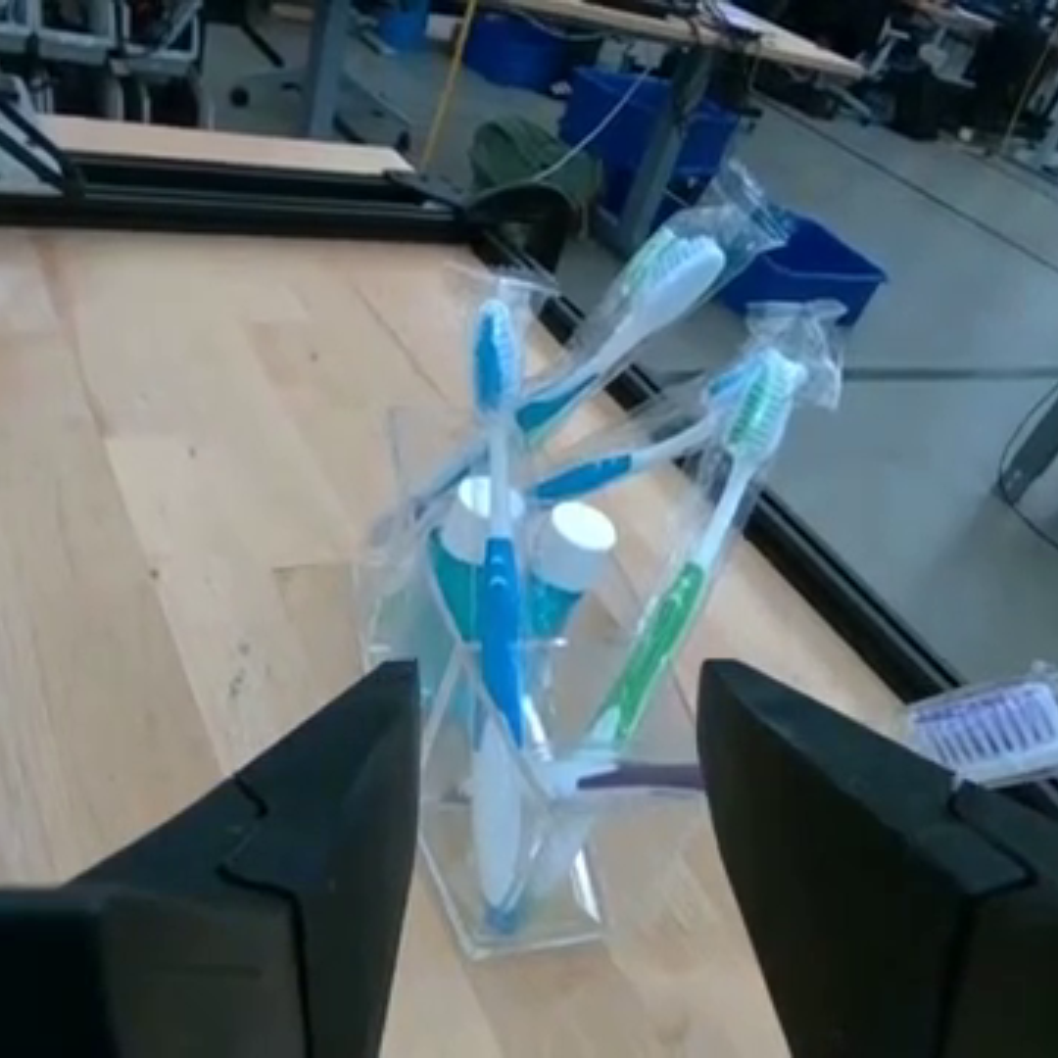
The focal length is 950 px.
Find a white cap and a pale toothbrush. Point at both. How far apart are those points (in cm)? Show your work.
White cap: pixel (574, 542), depth ≈ 29.7 cm
Pale toothbrush: pixel (759, 421), depth ≈ 27.3 cm
Offset across the image ≈ 6.1 cm
Depth offset = 29.7 - 27.3 = 2.4 cm
Distance = √(offset across the image² + depth offset²) = √(6.1² + 2.4²) = 6.6 cm
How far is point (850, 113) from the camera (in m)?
5.452
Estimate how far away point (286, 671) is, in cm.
35.2
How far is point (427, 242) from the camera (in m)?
0.692
